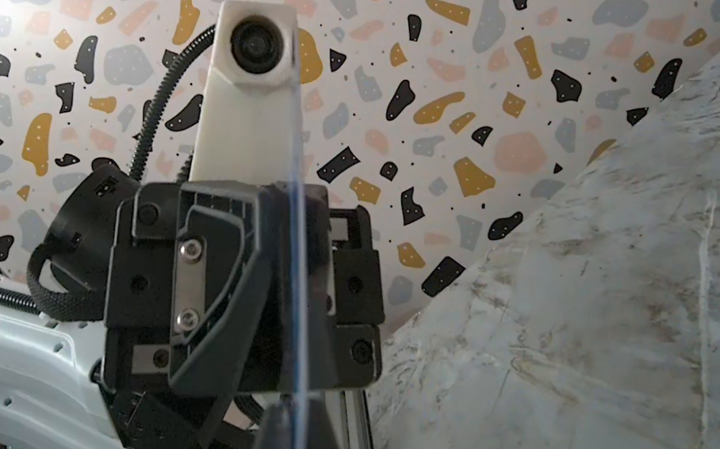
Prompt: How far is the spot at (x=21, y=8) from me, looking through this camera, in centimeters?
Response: 58.0 cm from the camera.

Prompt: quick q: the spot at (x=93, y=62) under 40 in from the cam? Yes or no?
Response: Yes.

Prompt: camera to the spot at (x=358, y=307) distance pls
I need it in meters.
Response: Roughly 0.219 m from the viewpoint.

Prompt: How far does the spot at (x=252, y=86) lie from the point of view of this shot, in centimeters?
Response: Its depth is about 20.7 cm.

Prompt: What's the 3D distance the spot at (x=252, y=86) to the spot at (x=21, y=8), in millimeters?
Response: My estimate is 562 mm.

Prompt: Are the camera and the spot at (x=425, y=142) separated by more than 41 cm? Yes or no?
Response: Yes.

